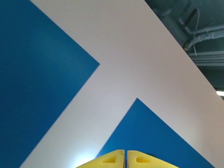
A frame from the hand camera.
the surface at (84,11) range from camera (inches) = 16
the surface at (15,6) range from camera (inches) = 14
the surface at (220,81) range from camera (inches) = 107
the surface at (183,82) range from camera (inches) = 21
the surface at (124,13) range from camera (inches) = 17
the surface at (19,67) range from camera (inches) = 14
